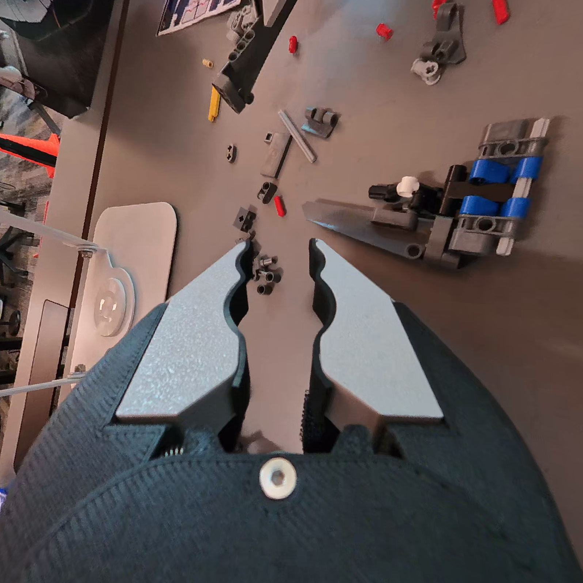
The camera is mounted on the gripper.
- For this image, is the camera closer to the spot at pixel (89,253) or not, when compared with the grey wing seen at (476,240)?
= nope
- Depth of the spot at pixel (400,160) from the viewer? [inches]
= 6.5
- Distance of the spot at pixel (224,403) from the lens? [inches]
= 2.8
